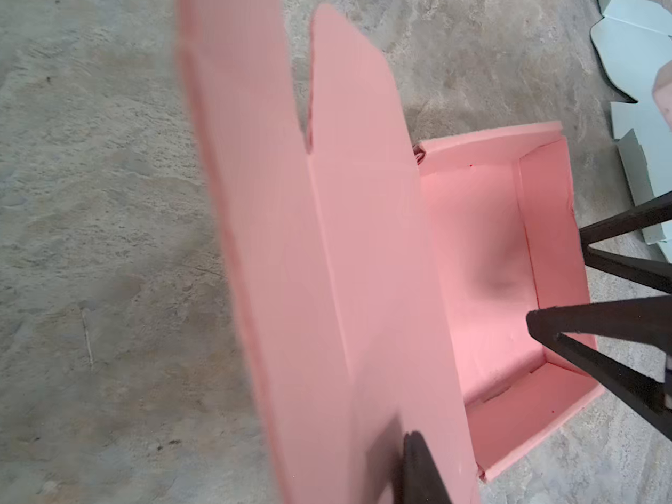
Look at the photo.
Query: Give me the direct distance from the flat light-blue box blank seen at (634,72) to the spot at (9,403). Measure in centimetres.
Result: 55.8 centimetres
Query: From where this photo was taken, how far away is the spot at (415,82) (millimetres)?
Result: 253 millimetres
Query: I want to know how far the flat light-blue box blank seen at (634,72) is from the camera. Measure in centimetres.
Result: 35.7 centimetres
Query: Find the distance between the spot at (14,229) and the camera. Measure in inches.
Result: 6.6 inches
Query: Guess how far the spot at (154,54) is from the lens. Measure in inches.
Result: 7.8 inches
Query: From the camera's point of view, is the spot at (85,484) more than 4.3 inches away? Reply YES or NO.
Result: YES
